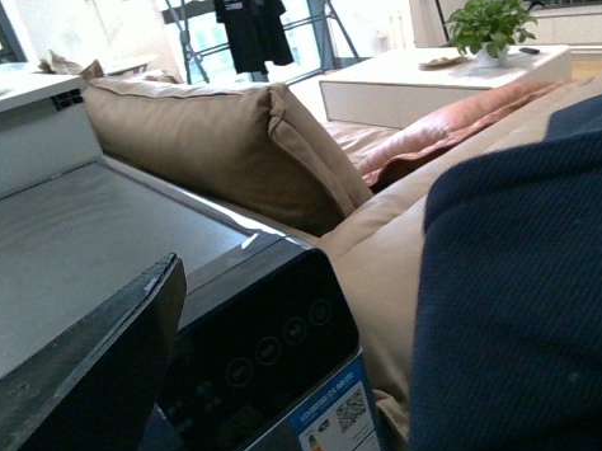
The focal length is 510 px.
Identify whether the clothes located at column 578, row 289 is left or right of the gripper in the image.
The clothes located at column 578, row 289? right.

